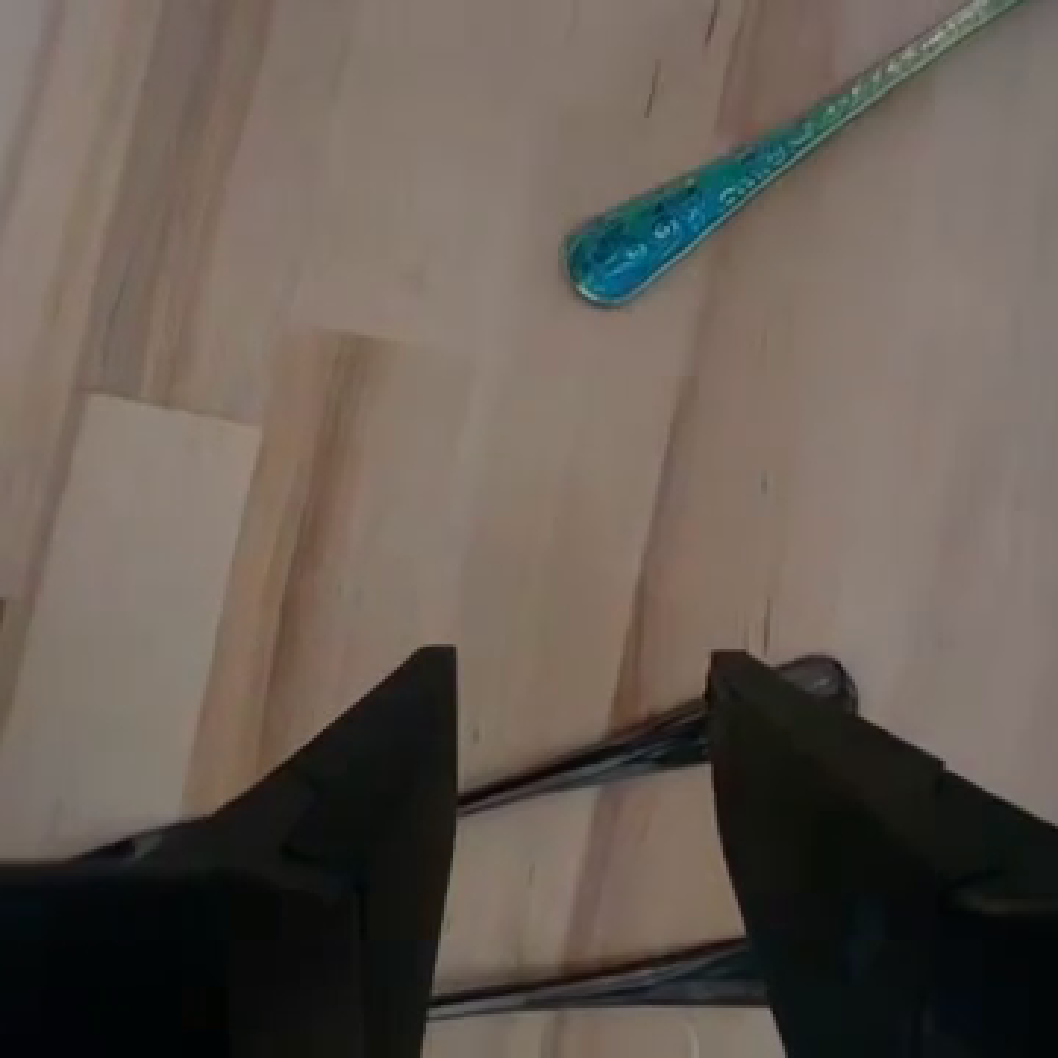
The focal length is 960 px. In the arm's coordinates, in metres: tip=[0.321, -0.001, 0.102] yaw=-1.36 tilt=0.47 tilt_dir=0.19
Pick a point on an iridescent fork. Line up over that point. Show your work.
Iridescent fork: at (624, 248)
Spot straight below the gripper: (559, 678)
Error right in the picture ~ 0.015 m
Error up in the picture ~ 0.099 m
Picture right, in the arm's axes = (cos(yaw), sin(yaw)) = (cos(-1.36), sin(-1.36)) = (0.209, -0.978)
Picture up, in the arm's axes = (-sin(yaw), cos(yaw)) = (0.978, 0.209)
Move = error right * picture right + error up * picture up = 0.015 * (0.209, -0.978) + 0.099 * (0.978, 0.209) = (0.100, 0.006) m
Target = tip + move = (0.321, -0.001) + (0.100, 0.006) = (0.421, 0.005) m
Length of the move = sqrt(0.100**2 + 0.006**2) = 0.100 m
Lined up to begin with (within 0.02 m)? 0.100 >= 0.02, so no
